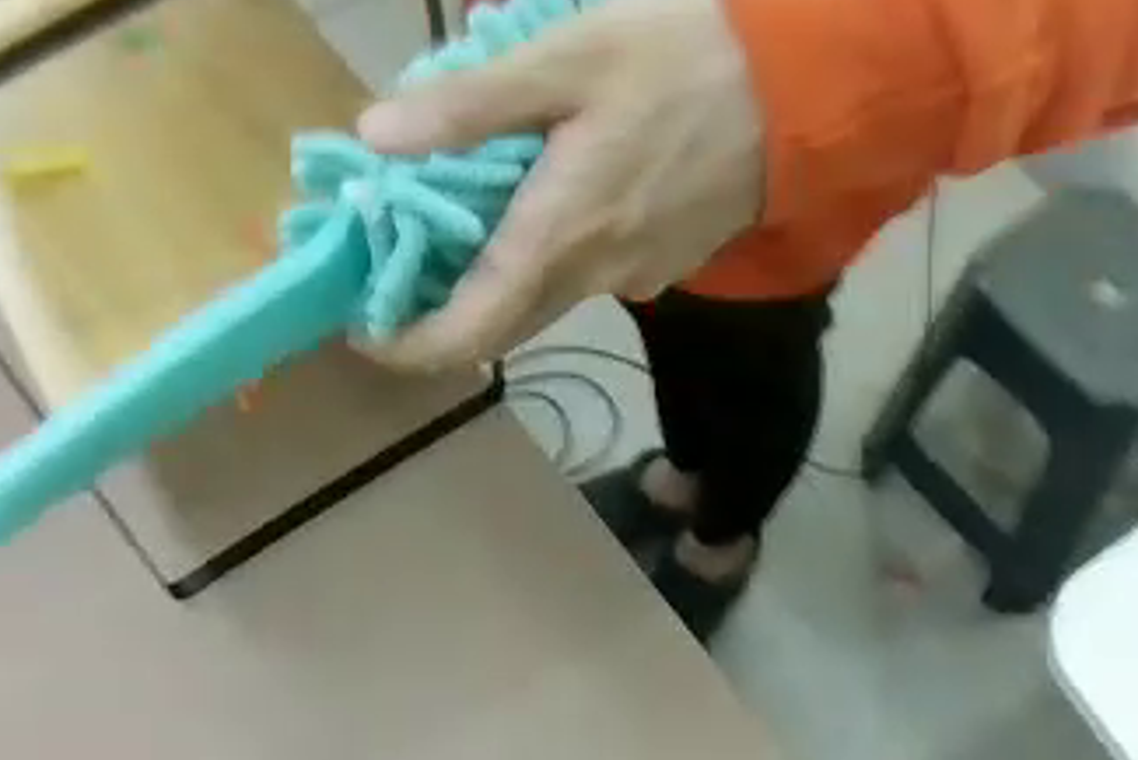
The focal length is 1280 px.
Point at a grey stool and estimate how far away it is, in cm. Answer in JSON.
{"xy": [1087, 306], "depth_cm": 122.7}
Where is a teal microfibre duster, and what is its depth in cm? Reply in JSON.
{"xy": [386, 229], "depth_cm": 35.7}
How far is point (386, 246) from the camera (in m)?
0.360
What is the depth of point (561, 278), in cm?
36.5
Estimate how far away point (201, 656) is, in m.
0.640
